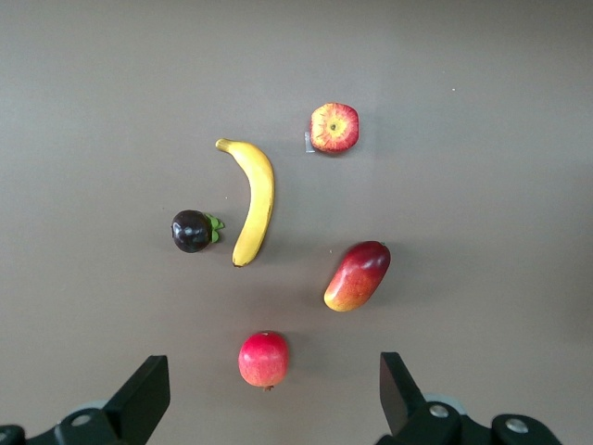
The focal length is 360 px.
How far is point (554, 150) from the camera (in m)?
0.525
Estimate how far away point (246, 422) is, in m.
0.604
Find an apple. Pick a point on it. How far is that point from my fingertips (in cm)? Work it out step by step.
Where the fingertips would meet: pixel (276, 362), depth ≈ 16.4 cm
Apple: pixel (334, 120), depth ≈ 47.1 cm
Forward = object depth − fingertip depth = 47.1 − 16.4 = 30.7 cm
Right of the fingertips ≈ 5.7 cm
Down from the fingertips ≈ -20.1 cm
Total distance = √(forward² + right² + down²) = √(30.7² + 5.7² + (-20.1)²) = 37.1 cm
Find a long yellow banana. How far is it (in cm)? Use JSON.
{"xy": [250, 158], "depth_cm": 51.2}
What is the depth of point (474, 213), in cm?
54.2
